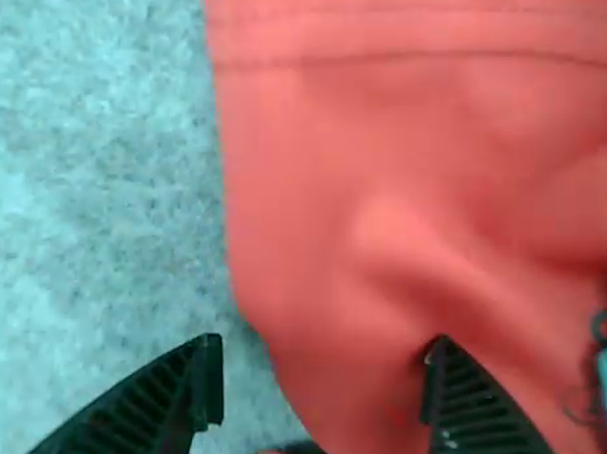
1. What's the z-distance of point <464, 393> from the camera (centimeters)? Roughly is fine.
10
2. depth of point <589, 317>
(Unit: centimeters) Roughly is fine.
13
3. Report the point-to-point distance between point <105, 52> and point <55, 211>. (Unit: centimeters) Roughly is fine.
3
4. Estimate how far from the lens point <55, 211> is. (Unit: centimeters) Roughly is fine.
12
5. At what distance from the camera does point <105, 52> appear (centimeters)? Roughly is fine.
10
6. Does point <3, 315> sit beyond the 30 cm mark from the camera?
No
